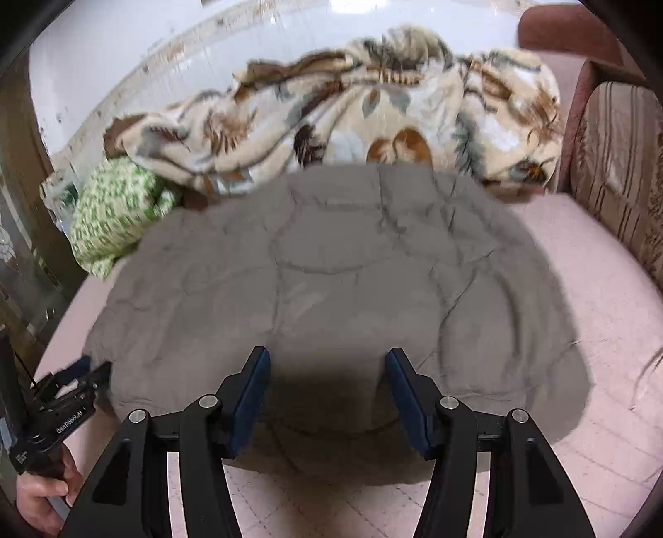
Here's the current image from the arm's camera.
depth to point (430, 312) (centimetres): 13.0
